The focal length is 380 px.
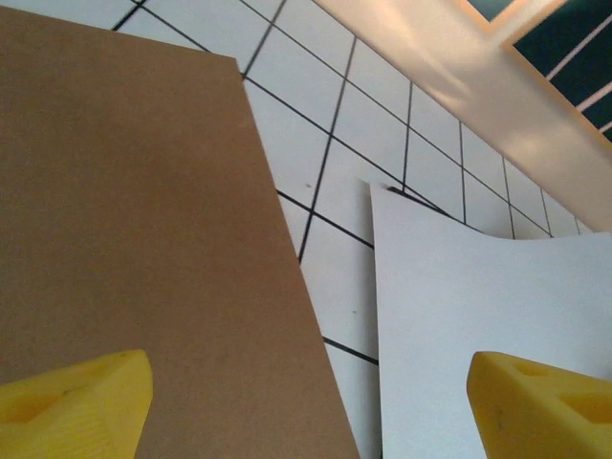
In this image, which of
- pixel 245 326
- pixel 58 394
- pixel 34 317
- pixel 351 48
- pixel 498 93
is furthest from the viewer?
pixel 498 93

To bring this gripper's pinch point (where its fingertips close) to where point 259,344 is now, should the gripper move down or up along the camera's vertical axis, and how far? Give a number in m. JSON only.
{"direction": "down", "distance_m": 0.039}

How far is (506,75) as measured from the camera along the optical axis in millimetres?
495

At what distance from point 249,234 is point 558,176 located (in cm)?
56.9

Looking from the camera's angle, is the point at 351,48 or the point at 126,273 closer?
the point at 126,273

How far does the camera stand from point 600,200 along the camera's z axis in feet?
2.07

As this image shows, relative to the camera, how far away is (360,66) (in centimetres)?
46.2

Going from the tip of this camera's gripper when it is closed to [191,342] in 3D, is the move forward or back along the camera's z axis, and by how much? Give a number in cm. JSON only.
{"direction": "forward", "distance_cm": 12.9}

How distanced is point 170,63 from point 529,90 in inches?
18.22

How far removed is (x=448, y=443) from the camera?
0.30 metres

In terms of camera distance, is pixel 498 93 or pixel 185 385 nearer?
pixel 185 385

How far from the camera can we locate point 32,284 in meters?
0.19

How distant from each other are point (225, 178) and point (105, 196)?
85mm

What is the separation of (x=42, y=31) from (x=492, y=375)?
321mm

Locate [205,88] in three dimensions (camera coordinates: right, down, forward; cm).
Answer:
(-8.1, -11.8, 31.0)

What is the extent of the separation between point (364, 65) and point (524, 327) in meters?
0.36

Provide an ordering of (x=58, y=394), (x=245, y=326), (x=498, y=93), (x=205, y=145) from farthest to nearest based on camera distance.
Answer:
(x=498, y=93) > (x=205, y=145) > (x=245, y=326) > (x=58, y=394)

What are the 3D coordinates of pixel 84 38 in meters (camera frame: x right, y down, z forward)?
(-0.156, -0.137, 0.266)

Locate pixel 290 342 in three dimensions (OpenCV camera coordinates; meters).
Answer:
(-0.010, 0.076, 0.258)

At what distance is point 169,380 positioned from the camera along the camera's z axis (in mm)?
208

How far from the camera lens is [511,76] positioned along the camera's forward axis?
1.625 ft

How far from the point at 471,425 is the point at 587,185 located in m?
0.49

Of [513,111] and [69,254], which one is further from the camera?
[513,111]

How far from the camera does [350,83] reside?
0.43m

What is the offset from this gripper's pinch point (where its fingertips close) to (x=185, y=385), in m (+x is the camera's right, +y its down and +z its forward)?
(-0.068, 0.052, 0.118)

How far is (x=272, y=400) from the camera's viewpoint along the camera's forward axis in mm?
235

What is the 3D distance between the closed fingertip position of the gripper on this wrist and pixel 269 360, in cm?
16.1
